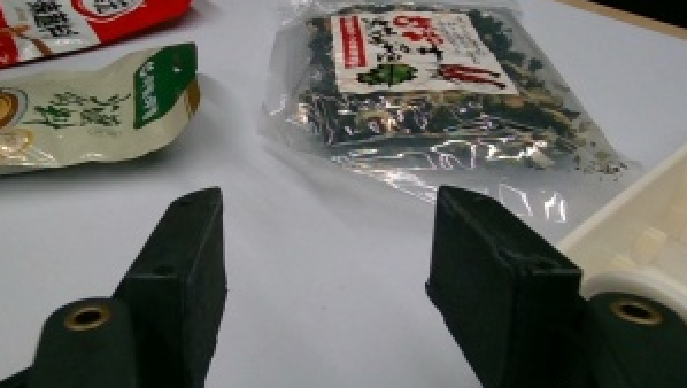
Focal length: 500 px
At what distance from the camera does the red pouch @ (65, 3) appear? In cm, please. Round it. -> 41
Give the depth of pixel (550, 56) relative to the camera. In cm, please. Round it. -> 37
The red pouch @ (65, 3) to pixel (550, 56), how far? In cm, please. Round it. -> 39
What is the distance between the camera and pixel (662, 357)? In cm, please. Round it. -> 6
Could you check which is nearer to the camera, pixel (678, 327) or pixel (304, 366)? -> pixel (678, 327)
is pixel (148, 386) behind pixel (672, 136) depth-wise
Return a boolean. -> false
